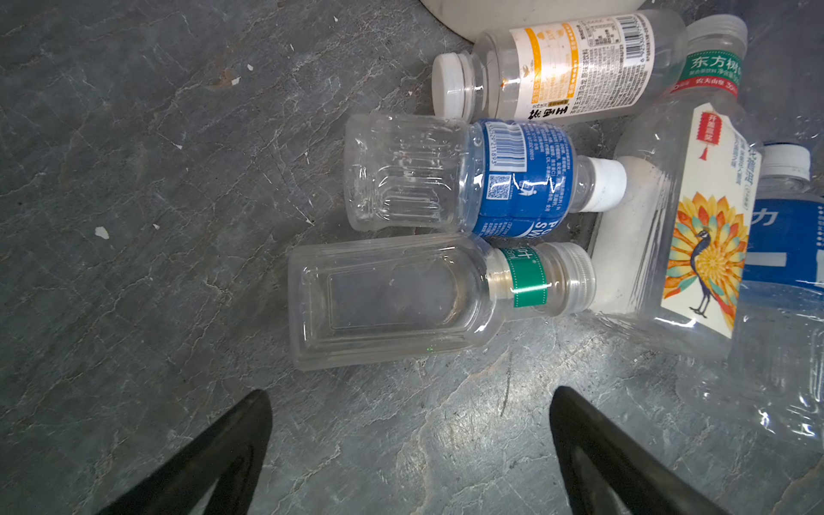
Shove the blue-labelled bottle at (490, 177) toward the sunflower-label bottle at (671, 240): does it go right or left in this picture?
right
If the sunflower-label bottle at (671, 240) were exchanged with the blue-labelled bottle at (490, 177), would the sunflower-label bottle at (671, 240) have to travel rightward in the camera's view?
no
